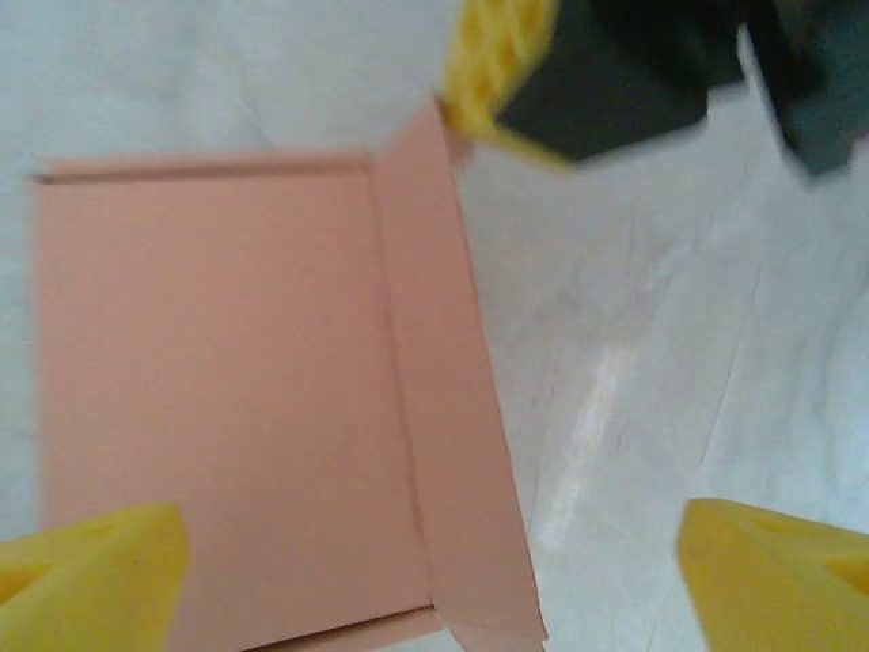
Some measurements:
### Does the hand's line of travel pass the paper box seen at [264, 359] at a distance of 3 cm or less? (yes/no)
no

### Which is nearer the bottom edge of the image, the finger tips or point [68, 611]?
point [68, 611]

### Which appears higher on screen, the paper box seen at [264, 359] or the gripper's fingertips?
the paper box seen at [264, 359]

